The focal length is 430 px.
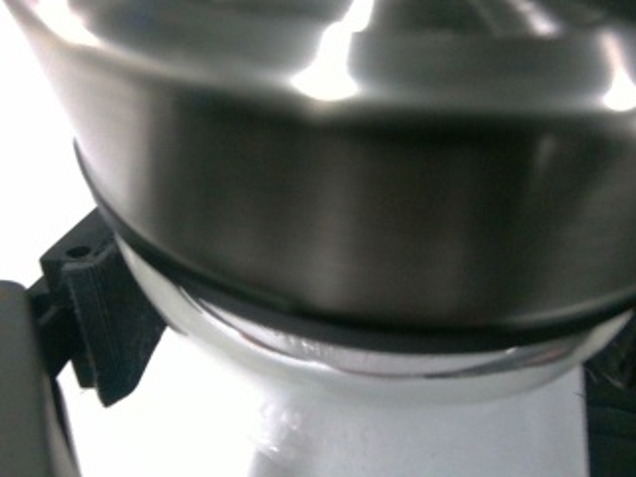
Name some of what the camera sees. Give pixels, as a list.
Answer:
- lid (382, 229)

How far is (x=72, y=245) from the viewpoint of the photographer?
0.078 m

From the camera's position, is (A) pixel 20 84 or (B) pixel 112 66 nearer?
(B) pixel 112 66

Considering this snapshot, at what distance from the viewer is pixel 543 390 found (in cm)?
17.7

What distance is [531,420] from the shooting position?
6.68 inches

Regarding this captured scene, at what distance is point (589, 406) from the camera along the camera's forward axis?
174mm

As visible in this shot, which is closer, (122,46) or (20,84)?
(122,46)

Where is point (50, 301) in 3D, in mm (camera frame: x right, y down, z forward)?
(-47, 11, 76)

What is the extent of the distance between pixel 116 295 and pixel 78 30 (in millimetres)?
45

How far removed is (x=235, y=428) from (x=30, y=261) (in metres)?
0.123

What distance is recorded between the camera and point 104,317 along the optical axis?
0.076 metres

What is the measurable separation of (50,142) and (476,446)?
259 millimetres

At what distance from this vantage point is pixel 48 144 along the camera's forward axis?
9.42 inches

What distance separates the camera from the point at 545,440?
16.6 cm

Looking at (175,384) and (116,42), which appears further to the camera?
(175,384)

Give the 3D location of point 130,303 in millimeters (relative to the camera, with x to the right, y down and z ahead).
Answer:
(-36, 12, 82)

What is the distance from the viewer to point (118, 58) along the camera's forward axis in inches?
1.95

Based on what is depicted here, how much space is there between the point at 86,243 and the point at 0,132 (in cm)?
22.1
